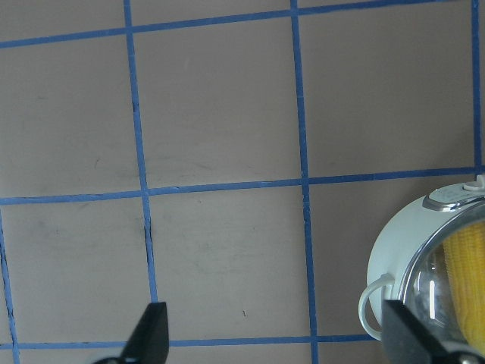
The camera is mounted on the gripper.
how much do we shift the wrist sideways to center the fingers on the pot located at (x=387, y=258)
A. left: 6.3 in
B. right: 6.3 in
B

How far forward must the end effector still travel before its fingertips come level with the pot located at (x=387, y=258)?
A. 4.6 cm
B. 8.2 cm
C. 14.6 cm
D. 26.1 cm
D

